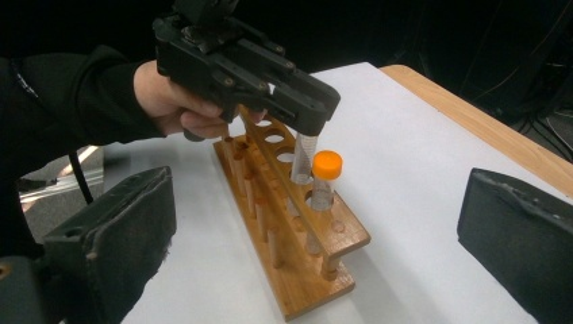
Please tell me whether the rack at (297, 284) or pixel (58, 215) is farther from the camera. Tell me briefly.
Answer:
Pixel (58, 215) is farther.
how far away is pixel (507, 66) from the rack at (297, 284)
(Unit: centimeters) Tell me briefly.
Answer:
It comes to 146 cm.
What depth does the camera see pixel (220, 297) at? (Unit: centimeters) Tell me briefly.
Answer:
Around 26 cm.
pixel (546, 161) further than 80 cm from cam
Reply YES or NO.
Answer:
NO
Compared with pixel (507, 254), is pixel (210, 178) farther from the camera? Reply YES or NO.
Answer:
YES
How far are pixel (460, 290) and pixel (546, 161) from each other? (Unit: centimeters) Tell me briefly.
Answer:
I'd say 29 cm.
